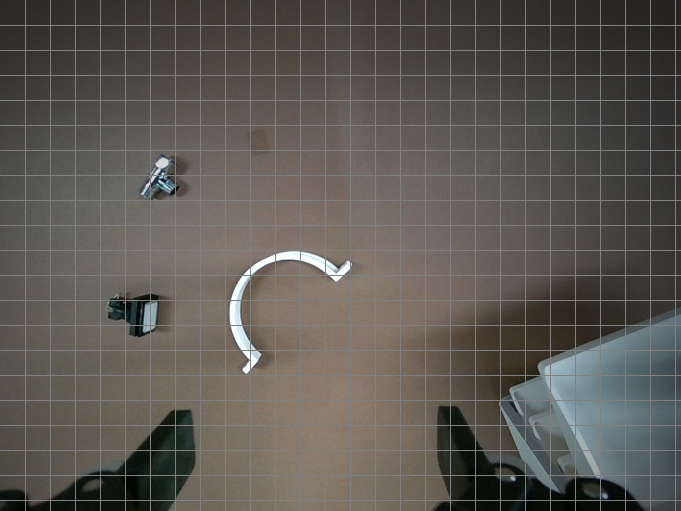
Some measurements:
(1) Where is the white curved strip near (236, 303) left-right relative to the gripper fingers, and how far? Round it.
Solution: Estimate: 0.13 m to the left.
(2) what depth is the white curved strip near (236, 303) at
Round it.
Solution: Roughly 0.53 m from the viewpoint.
